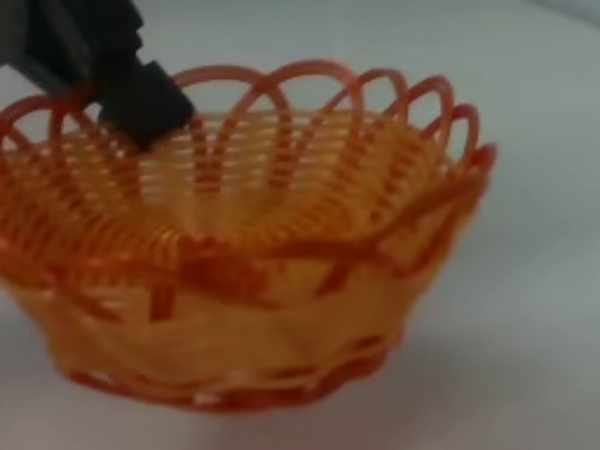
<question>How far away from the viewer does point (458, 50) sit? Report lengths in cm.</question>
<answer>73.9 cm</answer>
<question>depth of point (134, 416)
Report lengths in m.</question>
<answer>0.411 m</answer>
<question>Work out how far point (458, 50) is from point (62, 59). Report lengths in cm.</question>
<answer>36.3 cm</answer>
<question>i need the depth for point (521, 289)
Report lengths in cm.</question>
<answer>47.4 cm</answer>
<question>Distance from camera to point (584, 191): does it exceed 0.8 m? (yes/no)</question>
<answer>no</answer>
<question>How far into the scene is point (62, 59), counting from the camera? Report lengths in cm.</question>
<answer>41.1 cm</answer>
